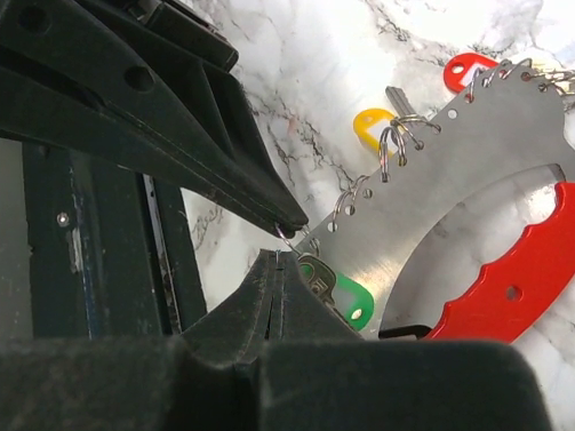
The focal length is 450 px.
How far apart are the surface at [149, 206] and the surface at [122, 201] in real space, point to point? Measure in meters. Leave out the unit.
0.024

From where this photo was taken, how far away is the surface at [82, 229]? Measure in meters. Leave out the unit.
0.347

How far is the surface at [334, 70] from where the picture was taken? Measure in meters. Leave out the unit.
0.267

Please report the distance between the lens and the surface at [322, 270]. Measure in meters. Leave out the unit.
0.175

Given the surface at [122, 201] and the surface at [404, 9], return the one closer to the camera.
surface at [404, 9]

For the surface at [149, 206] and the surface at [318, 244], which is farther from the camera?
surface at [149, 206]

